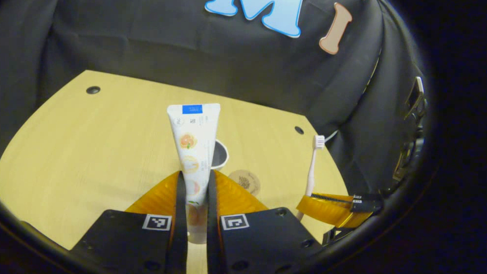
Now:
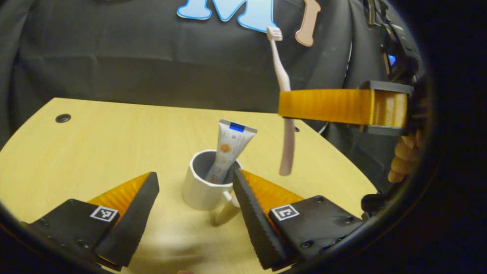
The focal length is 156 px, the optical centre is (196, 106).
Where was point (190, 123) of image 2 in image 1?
hidden
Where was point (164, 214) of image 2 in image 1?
hidden
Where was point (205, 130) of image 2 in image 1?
hidden
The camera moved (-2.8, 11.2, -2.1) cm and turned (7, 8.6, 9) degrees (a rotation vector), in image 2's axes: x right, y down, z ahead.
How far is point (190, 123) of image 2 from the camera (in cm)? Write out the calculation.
In image 1: hidden, so can't triangulate
Depth ≈ 54.2 cm
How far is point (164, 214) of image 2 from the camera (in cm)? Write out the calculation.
In image 1: hidden, so can't triangulate
Depth ≈ 22.0 cm
